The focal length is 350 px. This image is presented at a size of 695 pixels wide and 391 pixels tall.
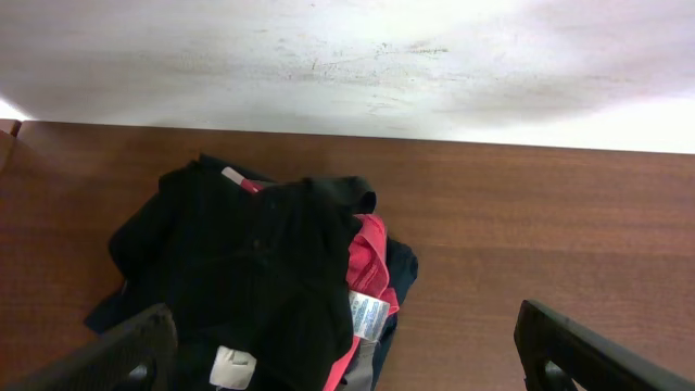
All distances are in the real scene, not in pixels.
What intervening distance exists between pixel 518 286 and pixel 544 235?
7.9cm

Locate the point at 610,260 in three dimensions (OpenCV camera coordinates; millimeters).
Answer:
(336, 82, 446)

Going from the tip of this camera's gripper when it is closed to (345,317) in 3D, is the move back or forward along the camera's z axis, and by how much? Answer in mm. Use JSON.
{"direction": "forward", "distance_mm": 189}

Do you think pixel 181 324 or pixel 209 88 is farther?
pixel 209 88

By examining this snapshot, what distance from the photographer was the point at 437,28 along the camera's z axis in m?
0.310

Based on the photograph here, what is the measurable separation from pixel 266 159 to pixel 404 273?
0.235 m

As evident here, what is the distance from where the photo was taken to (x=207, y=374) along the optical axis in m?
0.260

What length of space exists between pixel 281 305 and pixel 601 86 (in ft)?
1.296

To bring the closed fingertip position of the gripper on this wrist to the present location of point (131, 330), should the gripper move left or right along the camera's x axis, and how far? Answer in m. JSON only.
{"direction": "left", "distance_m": 0.047}

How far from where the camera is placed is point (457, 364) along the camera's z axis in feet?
1.308

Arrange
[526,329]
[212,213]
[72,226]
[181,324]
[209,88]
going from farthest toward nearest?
1. [72,226]
2. [209,88]
3. [212,213]
4. [181,324]
5. [526,329]

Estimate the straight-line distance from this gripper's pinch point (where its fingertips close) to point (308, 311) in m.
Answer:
0.192

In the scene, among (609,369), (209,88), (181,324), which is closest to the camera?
(609,369)

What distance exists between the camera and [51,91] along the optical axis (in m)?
0.417

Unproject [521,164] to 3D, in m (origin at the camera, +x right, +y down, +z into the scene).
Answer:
(0.241, -0.044, 0.489)

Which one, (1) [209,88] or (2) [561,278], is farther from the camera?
(2) [561,278]

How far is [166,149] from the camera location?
0.477 meters

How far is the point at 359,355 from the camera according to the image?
0.337m

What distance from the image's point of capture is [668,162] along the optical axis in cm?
49.9

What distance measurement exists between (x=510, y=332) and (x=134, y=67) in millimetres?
515

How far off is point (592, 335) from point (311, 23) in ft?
1.015

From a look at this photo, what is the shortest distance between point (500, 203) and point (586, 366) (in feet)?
1.409

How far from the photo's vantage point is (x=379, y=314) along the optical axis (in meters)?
0.291

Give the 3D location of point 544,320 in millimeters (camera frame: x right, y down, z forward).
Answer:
(46, 29, 82)

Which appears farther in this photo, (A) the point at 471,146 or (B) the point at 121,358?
(A) the point at 471,146

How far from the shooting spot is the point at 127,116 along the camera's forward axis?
1.522 ft

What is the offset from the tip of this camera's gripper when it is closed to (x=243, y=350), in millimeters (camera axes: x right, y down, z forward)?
(-78, 83, 171)
